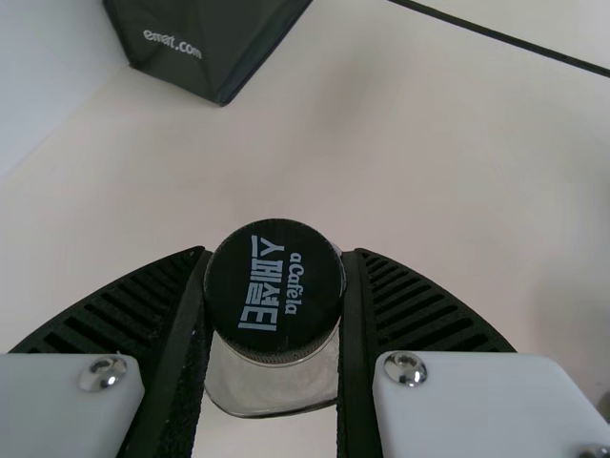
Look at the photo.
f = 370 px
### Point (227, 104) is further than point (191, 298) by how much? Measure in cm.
about 31.5 centimeters

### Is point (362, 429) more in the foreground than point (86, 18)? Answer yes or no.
yes

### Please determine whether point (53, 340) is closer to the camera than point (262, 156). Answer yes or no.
yes

